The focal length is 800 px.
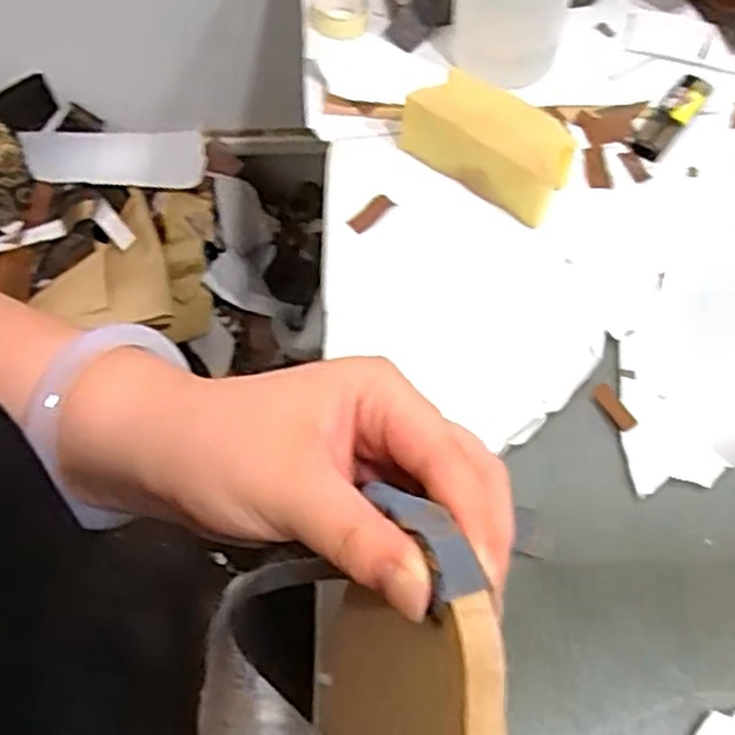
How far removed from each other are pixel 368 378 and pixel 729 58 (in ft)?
1.466

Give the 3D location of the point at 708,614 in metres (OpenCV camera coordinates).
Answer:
(0.169, 0.121, 0.387)

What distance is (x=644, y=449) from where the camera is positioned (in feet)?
1.397

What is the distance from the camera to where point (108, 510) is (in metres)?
0.347

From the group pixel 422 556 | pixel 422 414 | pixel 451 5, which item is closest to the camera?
pixel 422 556

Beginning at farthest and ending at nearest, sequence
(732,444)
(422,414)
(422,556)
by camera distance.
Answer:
(732,444)
(422,414)
(422,556)

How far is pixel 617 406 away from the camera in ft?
1.441

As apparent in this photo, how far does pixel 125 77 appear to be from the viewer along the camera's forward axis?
102.8 cm

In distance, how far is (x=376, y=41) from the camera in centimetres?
58.8

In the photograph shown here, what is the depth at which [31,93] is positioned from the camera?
3.058 ft

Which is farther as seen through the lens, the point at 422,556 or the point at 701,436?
the point at 701,436

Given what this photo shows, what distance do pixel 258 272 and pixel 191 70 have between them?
0.843 feet

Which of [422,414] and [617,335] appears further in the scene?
[617,335]

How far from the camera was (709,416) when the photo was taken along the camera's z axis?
17.09 inches

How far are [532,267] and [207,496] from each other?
0.283 meters

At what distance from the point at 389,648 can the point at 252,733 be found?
6.30 inches

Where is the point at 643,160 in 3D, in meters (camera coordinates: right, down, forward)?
(0.187, -0.140, 0.518)

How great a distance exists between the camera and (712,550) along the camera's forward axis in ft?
1.312

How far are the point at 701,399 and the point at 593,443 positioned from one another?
0.227 feet

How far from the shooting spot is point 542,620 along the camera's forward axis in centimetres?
39.3

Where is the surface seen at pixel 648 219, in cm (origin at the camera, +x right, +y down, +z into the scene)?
(18.2, -9.6, 49.6)

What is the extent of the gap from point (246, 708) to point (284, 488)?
0.546 feet
